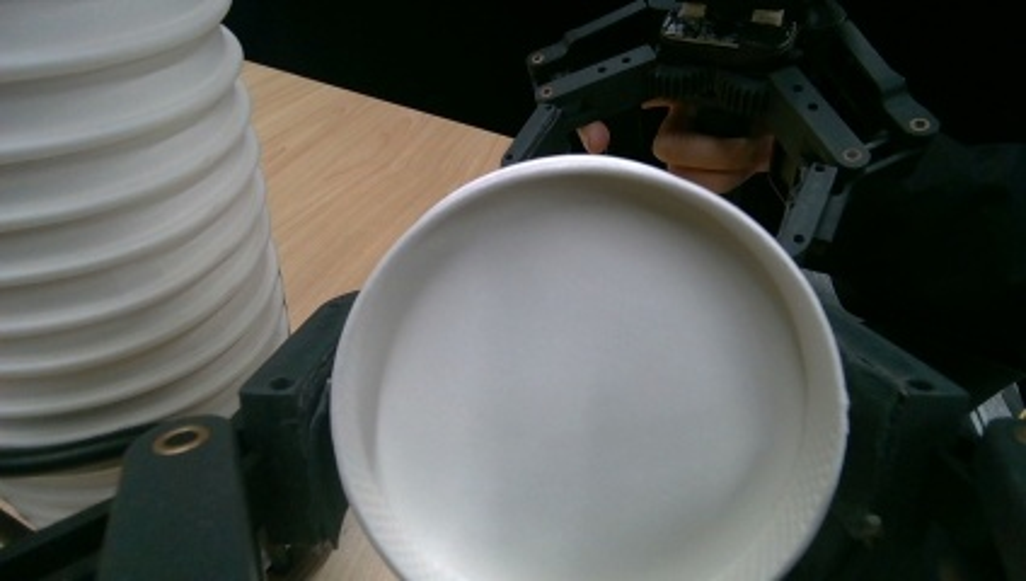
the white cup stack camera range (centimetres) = 10.9
